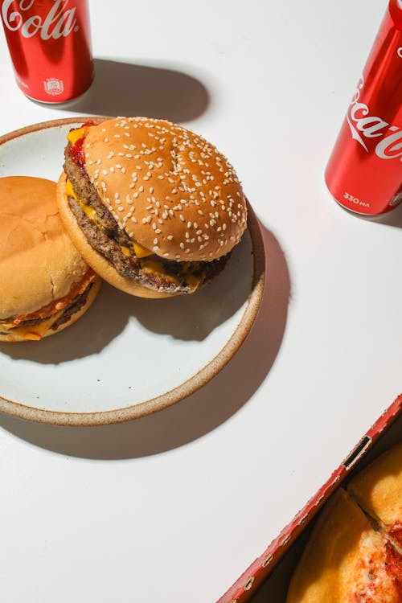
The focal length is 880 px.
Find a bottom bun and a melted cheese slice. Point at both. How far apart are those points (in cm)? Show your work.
Bottom bun: at (94, 254), depth ≈ 53.1 cm
Melted cheese slice: at (137, 247), depth ≈ 52.7 cm
Difference across the image ≈ 2.6 cm
Depth difference = 53.1 − 52.7 = 0.4 cm
Total distance = √(difference across the image² + depth difference²) = √(2.6² + 0.4²) = 2.6 cm
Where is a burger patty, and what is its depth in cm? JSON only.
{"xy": [119, 238], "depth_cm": 53.0}
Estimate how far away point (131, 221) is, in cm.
51.6
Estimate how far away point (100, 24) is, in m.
0.709
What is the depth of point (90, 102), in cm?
66.0
